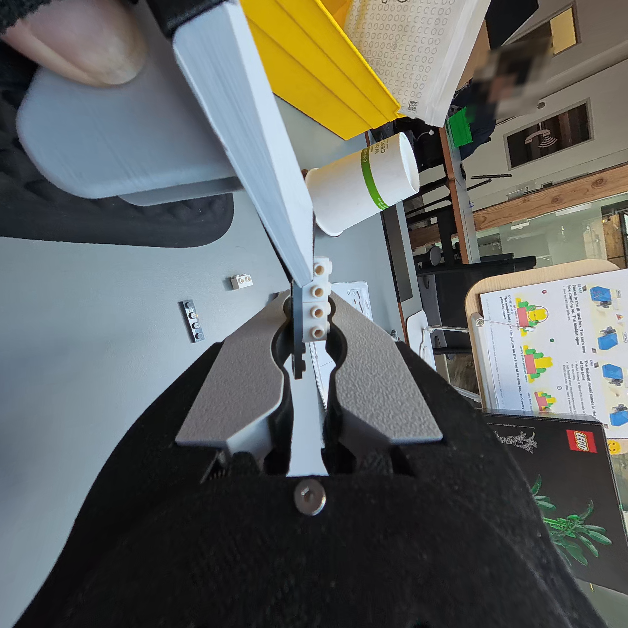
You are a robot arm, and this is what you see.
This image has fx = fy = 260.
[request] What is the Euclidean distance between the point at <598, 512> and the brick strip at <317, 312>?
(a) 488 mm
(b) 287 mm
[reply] (a) 488 mm
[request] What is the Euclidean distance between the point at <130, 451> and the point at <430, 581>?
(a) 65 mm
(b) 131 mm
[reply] (a) 65 mm
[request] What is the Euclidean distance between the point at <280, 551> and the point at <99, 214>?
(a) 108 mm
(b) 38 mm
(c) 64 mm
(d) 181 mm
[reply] (d) 181 mm
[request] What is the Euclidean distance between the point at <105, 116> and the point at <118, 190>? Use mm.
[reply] 16 mm
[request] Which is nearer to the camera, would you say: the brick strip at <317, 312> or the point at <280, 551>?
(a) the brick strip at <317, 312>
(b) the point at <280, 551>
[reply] (b) the point at <280, 551>
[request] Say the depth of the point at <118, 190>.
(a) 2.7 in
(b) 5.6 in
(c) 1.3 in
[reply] (a) 2.7 in
